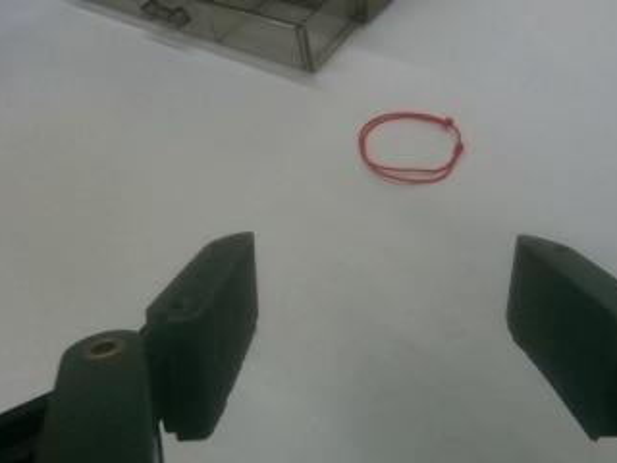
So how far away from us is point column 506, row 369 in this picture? 150 mm
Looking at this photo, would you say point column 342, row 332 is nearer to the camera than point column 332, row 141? yes
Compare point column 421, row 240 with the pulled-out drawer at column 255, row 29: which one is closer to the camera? point column 421, row 240
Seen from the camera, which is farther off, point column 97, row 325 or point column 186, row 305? point column 97, row 325
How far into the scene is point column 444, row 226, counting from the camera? 188 mm
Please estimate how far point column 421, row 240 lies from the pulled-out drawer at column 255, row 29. 166 mm
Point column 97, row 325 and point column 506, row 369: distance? 167 mm
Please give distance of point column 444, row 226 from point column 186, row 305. 144 mm
